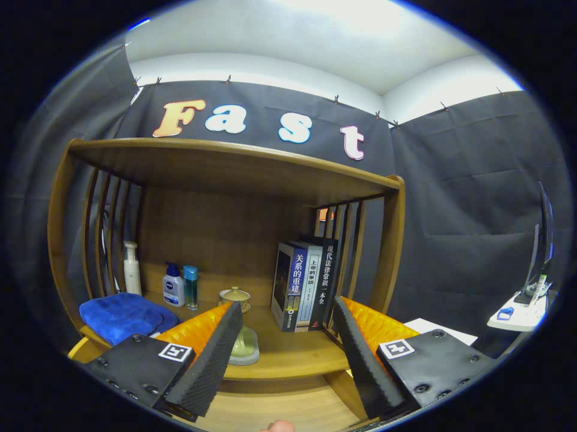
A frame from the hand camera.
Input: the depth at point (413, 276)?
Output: That's 1005 millimetres.
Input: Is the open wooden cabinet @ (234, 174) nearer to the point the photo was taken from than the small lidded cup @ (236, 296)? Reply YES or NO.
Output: YES
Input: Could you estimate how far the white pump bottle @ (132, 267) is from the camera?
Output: Estimated at 368 millimetres.
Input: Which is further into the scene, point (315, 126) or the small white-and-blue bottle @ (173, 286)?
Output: It would be point (315, 126).
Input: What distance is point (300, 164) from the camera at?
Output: Close to 252 millimetres.
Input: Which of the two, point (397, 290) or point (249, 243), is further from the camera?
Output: Point (397, 290) is further away.
